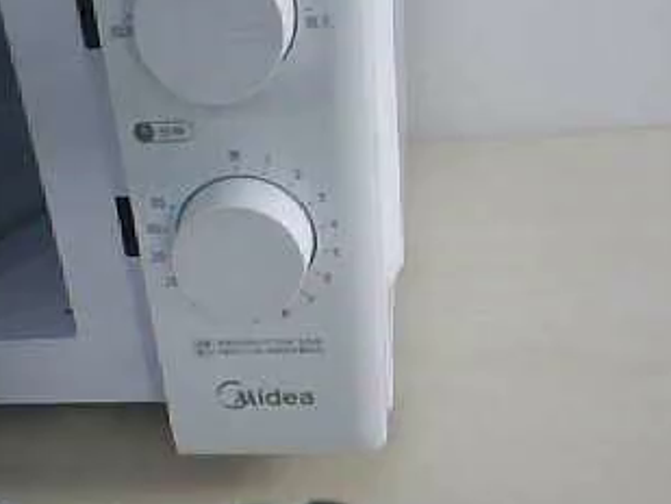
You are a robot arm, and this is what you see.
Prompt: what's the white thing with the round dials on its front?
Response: it's a microwave.

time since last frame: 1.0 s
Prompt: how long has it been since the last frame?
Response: 1.0 s

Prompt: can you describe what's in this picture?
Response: a white midea microwave with two round knobs sits on a pale surface, with its door to the left of the control panel.

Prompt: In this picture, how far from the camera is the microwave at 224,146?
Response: 33.3cm

